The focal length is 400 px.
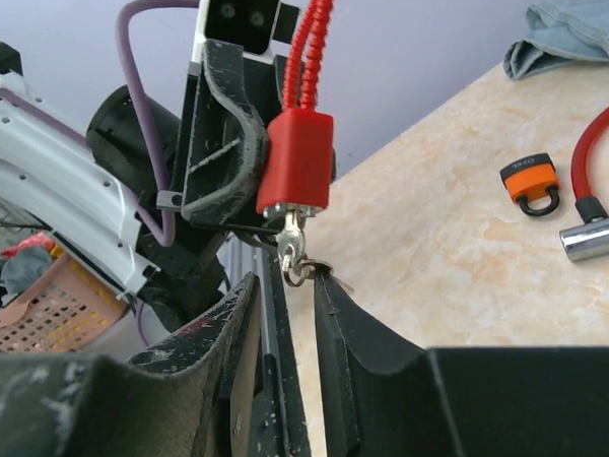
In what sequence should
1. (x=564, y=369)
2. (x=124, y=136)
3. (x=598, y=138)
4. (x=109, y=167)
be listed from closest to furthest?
(x=564, y=369) → (x=124, y=136) → (x=109, y=167) → (x=598, y=138)

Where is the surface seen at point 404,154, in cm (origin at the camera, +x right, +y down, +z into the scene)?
(15.2, -11.2, 60.6)

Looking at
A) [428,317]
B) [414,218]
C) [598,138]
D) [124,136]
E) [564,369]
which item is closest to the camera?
[564,369]

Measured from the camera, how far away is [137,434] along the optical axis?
0.130 ft

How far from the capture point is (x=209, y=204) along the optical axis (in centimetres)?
17.5

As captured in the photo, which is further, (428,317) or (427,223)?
(427,223)

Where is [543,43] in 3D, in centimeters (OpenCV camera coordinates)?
(30.5, -23.7, 50.3)

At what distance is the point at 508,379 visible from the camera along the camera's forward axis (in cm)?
3.3

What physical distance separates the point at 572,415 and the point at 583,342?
291mm

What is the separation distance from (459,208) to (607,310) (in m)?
0.19

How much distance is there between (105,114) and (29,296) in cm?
61.5

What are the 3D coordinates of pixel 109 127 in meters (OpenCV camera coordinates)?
(-0.136, -0.070, 0.273)

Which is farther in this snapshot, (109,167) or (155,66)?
(155,66)

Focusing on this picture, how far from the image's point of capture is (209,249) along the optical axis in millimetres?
344

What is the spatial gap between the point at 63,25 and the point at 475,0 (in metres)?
0.65

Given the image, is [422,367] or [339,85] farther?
[339,85]

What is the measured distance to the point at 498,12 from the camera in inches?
25.88

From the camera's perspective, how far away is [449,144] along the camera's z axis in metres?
0.55

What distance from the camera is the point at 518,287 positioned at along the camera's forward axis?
0.32 meters

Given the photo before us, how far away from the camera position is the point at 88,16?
1.898ft

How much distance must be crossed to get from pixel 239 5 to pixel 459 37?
1.831ft

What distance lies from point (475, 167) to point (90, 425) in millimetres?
503

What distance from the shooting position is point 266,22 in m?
0.24
